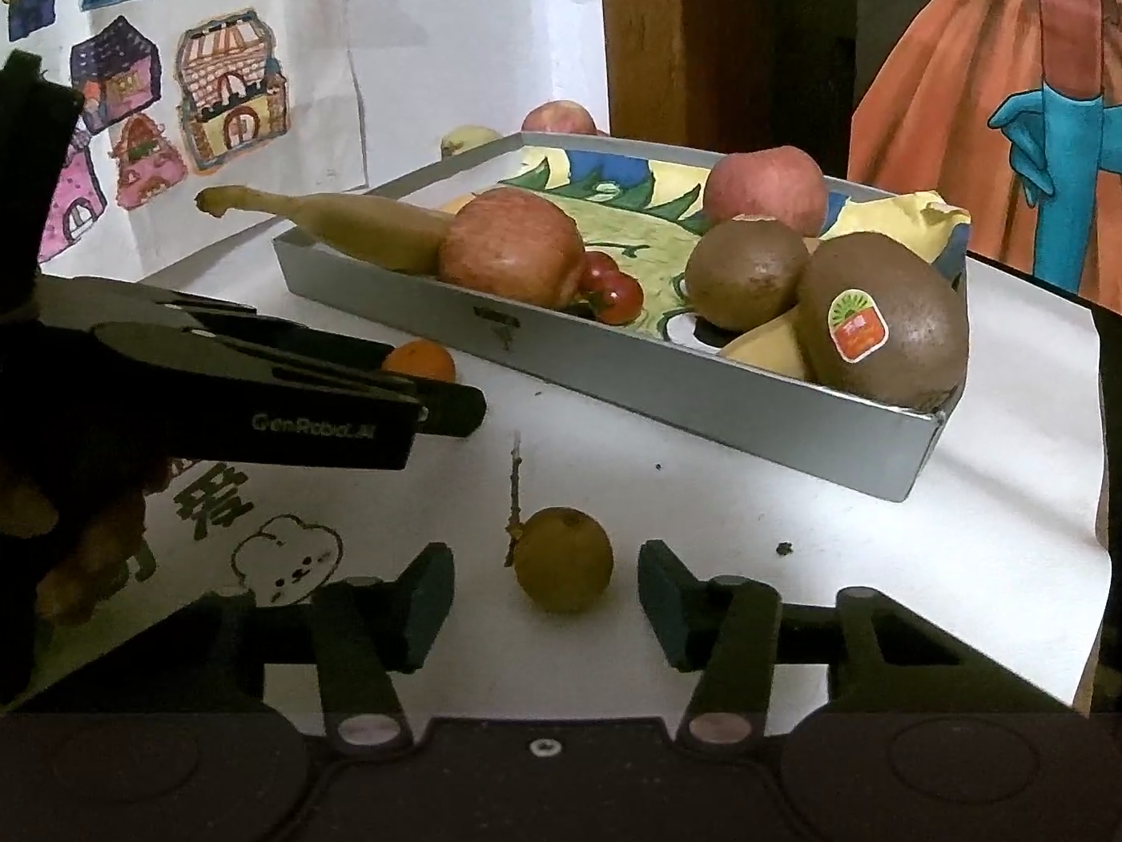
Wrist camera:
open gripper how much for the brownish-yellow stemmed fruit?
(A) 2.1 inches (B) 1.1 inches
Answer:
(B)
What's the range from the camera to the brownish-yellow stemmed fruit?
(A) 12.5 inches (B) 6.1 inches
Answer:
(B)
